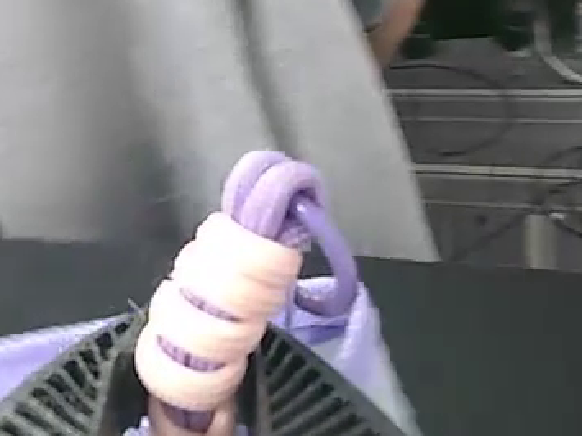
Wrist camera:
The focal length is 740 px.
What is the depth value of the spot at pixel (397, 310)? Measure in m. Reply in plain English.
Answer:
Roughly 0.408 metres from the viewpoint.
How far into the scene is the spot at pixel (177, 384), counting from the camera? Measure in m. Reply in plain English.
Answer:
Approximately 0.112 metres.
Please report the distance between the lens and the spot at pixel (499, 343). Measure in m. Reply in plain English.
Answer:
It's 0.390 metres away.
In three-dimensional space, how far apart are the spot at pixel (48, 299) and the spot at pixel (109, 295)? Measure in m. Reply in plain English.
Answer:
The distance is about 0.038 metres.
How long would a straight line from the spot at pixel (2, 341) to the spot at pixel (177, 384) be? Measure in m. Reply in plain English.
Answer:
About 0.349 metres.
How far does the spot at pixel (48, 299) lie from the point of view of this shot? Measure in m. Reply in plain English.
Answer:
Estimated at 0.437 metres.
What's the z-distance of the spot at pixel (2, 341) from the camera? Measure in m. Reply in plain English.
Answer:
It's about 0.424 metres away.
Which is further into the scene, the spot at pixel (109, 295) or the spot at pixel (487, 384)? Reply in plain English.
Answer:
The spot at pixel (109, 295) is the more distant one.
